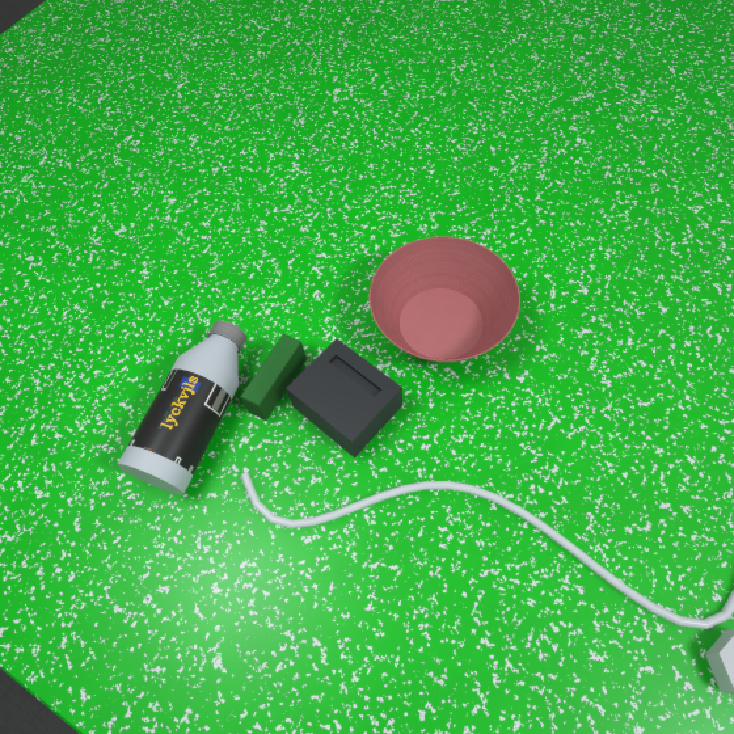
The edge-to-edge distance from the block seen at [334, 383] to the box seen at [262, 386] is 1.3 cm.
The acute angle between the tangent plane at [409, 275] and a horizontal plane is 59°.
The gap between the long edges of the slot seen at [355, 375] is 0.9 cm.
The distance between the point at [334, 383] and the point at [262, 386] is 5.9 cm.
